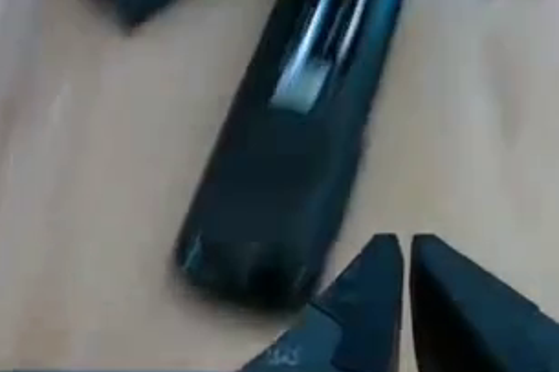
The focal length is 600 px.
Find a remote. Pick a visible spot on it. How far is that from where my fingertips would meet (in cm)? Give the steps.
Where the fingertips would meet: at (395, 268), depth ≈ 11.0 cm
Remote: at (290, 114), depth ≈ 18.2 cm
Forward = object depth - fingertip depth = 18.2 - 11.0 = 7.2 cm
Right of the fingertips ≈ -2.5 cm
Down from the fingertips ≈ -3.4 cm
Straight-line distance = √(forward² + right² + down²) = √(7.2² + (-2.5)² + (-3.4)²) = 8.3 cm
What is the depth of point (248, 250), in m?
0.166
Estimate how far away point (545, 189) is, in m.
0.190
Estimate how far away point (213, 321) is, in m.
0.166
